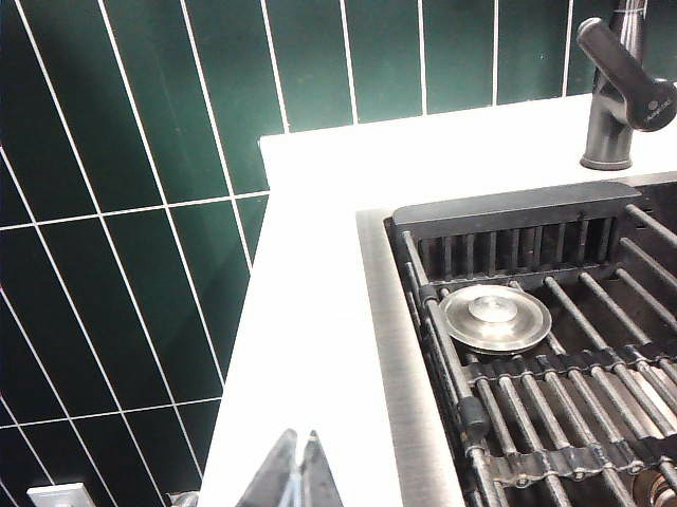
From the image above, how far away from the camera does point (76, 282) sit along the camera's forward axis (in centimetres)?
60.1

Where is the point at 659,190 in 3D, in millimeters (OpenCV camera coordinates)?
(280, -58, 433)

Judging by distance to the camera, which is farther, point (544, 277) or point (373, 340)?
point (544, 277)

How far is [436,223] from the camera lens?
1.369ft

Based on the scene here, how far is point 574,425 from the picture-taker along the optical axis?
0.974ft

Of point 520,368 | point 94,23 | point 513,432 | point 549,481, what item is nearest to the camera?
point 549,481

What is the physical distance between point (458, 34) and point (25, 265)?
0.568 m

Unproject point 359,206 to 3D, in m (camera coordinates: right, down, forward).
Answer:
(0.012, -0.049, 0.484)

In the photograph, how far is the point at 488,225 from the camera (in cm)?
42.0

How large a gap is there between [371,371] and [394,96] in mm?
355

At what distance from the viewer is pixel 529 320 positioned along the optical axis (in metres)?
0.373

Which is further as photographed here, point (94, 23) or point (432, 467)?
point (94, 23)

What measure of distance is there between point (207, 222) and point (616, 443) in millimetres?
462

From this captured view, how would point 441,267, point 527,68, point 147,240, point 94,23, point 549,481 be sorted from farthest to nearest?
point 147,240, point 527,68, point 94,23, point 441,267, point 549,481

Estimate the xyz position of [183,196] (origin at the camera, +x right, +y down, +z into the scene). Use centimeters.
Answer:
(-19.2, -6.7, 56.1)

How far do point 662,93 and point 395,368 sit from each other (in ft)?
1.074

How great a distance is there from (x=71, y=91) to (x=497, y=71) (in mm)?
451

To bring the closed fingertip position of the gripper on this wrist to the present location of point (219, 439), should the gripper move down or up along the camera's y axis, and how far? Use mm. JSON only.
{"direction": "down", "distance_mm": 54}

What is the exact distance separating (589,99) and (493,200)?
20.6 cm

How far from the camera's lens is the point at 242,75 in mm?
507

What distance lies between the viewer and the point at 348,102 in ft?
1.728

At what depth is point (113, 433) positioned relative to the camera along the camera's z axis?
716 millimetres

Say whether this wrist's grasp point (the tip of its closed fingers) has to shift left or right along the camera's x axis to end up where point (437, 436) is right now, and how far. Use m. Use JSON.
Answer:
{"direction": "right", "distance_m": 0.050}

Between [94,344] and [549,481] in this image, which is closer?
[549,481]

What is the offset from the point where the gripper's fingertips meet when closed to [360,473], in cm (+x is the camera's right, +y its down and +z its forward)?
(1.5, 5.6, 11.2)

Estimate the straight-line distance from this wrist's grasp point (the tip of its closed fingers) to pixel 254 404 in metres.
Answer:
0.171

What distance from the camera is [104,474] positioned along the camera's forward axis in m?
0.752
